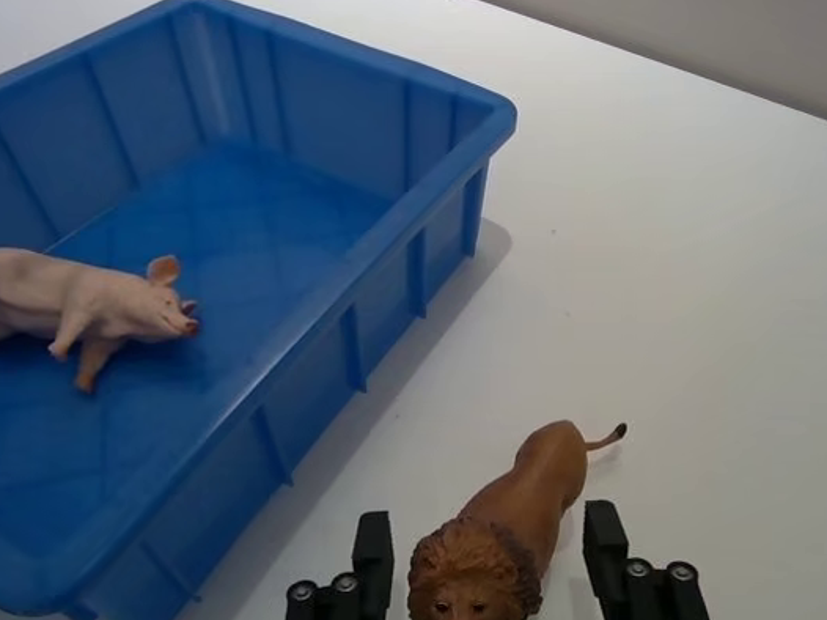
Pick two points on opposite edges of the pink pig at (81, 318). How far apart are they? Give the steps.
True size ≈ 4.6 cm
Edge pixels: (78, 387), (85, 263)
Apparent size = √((85 - 78)² + (387 - 263)²) = 124 px
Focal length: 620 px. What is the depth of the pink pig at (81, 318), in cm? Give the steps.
Distance = focal length × true size / apparent size = 620 × 4.6 / 124 = 23.0 cm
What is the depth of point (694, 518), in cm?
22.7
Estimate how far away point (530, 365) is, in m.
0.264
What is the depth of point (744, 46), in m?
0.422
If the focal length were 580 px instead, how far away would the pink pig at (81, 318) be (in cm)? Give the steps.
Distance = focal length × true size / apparent size = 580 × 4.6 / 124 = 21.5 cm
